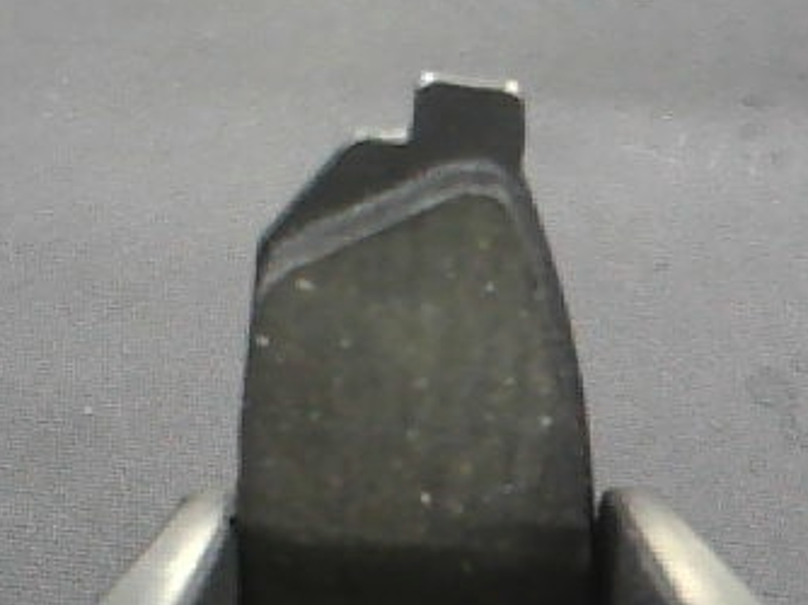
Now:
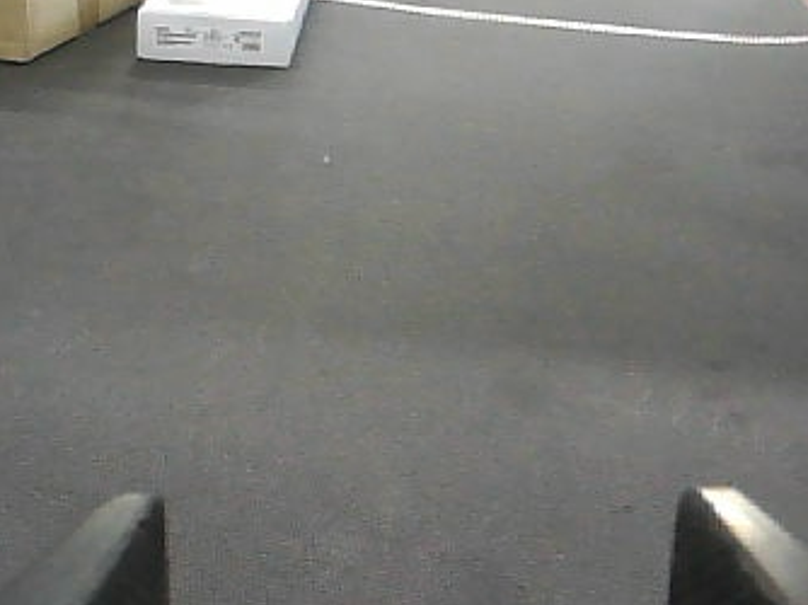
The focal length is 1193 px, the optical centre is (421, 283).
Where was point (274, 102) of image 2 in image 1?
out of view
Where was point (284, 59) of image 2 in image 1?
out of view
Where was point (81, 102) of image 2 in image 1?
out of view
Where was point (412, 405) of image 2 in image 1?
hidden
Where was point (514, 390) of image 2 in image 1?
[544, 146]
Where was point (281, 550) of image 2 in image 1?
hidden
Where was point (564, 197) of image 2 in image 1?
out of view
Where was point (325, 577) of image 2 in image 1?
hidden
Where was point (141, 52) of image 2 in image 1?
out of view
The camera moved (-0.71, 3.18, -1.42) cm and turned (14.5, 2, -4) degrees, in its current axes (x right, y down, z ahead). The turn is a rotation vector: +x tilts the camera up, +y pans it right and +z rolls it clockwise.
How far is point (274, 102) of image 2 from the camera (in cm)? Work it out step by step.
In image 1: out of view, so can't triangulate
Depth by eye ≈ 99.4 cm
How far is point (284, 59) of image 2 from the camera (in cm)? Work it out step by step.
In image 1: out of view, so can't triangulate
Depth by eye ≈ 107.5 cm
